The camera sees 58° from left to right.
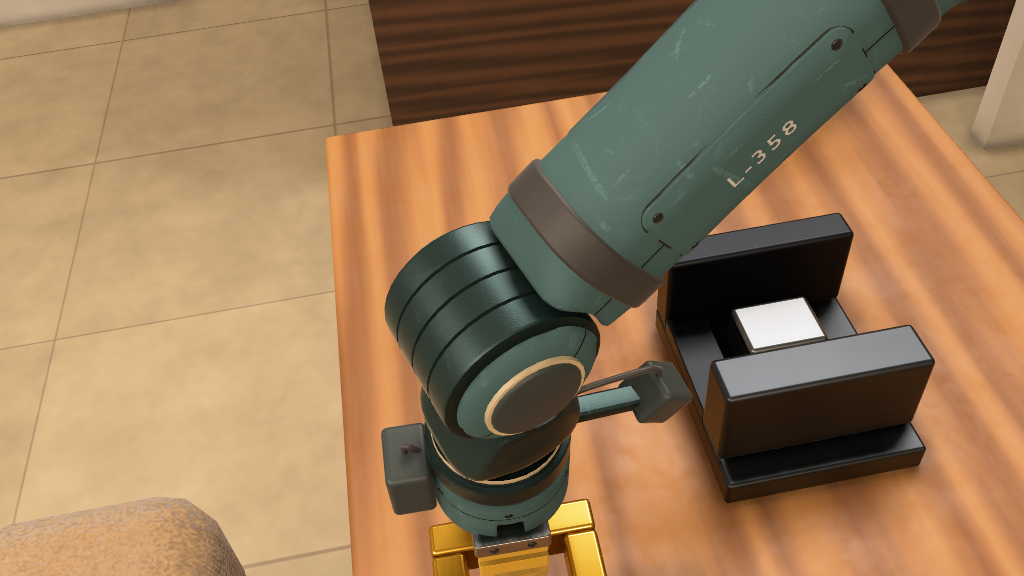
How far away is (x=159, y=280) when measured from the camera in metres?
2.004

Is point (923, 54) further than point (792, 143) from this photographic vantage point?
Yes

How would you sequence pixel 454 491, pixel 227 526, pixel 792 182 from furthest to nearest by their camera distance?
pixel 227 526 → pixel 792 182 → pixel 454 491

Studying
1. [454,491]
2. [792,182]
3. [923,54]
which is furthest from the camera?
[923,54]

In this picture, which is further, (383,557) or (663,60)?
(383,557)

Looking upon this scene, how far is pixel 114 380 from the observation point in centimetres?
181.2

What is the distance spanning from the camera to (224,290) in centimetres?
196.8

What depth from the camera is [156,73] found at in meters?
2.597

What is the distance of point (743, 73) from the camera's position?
1.017ft

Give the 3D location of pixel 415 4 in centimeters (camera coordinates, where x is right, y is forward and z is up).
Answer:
(-19.4, 187.4, 57.0)

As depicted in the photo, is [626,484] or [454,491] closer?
[454,491]

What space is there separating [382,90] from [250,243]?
0.624 metres

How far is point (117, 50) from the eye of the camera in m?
2.701

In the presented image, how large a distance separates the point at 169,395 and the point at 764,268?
1.393 meters

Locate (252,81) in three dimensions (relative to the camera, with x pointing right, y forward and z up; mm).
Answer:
(-706, 2534, 562)

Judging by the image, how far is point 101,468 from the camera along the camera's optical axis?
1.668 m

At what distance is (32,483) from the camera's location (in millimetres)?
1656

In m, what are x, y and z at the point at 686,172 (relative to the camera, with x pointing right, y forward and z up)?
(0.060, 0.321, 0.040)

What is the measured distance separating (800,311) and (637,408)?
0.264 m

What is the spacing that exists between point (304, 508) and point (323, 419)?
0.186m

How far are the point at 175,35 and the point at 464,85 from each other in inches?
46.34

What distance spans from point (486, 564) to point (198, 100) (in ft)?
7.462

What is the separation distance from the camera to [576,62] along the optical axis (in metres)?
2.035
